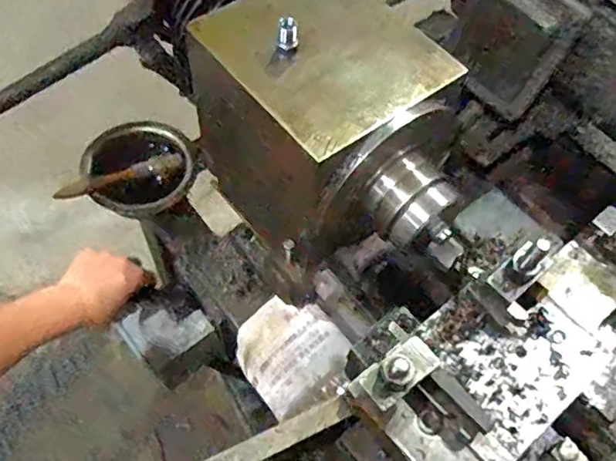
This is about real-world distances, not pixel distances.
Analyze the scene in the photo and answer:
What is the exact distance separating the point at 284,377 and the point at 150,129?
0.337 metres

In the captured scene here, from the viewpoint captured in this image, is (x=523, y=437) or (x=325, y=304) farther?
(x=325, y=304)

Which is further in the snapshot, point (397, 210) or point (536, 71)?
point (536, 71)

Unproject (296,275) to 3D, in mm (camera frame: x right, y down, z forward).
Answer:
(-11, 43, 540)

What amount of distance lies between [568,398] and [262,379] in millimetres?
325

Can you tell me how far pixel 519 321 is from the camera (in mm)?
438

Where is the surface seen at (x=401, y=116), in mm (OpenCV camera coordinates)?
(69, -84, 417)

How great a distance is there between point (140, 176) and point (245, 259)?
0.165m

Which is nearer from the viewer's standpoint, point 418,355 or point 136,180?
point 418,355

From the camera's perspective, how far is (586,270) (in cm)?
51.5

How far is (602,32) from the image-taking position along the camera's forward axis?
1.866 ft

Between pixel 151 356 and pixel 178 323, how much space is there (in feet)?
0.175

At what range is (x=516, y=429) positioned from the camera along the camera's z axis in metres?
0.400

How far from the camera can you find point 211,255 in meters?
0.693

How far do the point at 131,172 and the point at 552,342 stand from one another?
1.639 feet

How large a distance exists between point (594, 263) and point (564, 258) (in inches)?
1.20

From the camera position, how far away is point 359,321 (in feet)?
1.722

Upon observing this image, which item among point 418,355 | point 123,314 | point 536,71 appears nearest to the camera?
point 418,355

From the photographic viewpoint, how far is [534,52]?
592 millimetres

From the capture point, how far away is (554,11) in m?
0.565

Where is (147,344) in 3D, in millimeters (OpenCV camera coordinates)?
(-194, 138, 679)

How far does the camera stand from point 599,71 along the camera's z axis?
59.0 cm

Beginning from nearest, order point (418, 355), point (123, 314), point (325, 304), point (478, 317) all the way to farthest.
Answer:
1. point (418, 355)
2. point (478, 317)
3. point (325, 304)
4. point (123, 314)
